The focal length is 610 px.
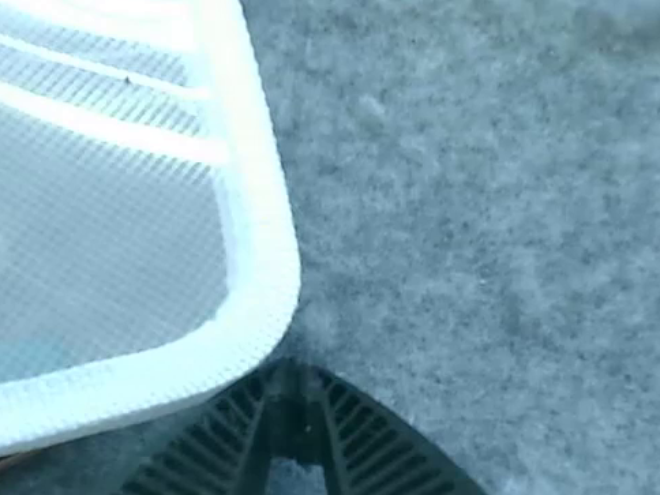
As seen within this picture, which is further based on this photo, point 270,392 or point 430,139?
point 430,139

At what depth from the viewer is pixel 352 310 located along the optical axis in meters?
0.136

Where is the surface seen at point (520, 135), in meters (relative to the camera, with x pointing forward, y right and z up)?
(0.141, 0.044, 0.026)

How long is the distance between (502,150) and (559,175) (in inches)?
0.54

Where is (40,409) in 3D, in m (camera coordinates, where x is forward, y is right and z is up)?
(0.124, -0.058, -0.033)

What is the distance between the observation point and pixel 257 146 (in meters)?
0.136

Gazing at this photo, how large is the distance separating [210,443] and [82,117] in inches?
3.44

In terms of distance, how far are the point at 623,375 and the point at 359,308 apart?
0.058 meters

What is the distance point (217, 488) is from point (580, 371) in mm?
81

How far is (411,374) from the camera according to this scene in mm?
133

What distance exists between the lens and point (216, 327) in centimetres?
13.4

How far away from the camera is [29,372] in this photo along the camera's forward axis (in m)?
0.133

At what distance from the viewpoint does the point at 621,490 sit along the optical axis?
0.414ft

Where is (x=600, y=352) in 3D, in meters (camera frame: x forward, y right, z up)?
(0.131, 0.058, -0.023)

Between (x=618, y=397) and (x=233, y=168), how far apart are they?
97mm

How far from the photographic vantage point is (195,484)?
0.091m

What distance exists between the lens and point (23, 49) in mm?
151

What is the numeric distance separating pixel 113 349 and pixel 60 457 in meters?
0.026

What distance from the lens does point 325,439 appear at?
10.6cm

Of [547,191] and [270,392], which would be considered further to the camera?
[547,191]
